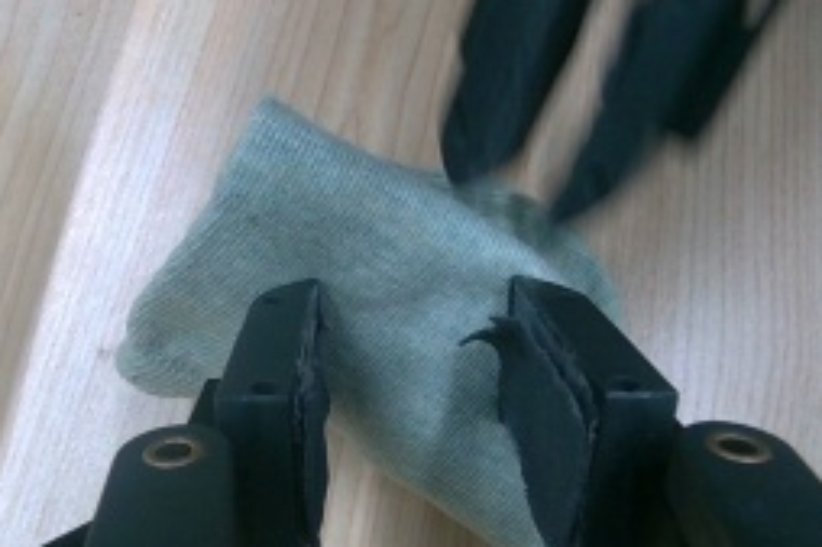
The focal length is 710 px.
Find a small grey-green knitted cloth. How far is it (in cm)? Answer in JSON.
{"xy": [415, 244], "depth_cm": 9.2}
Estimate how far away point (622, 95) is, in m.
0.091
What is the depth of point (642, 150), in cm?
9.3
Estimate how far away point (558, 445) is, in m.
0.082
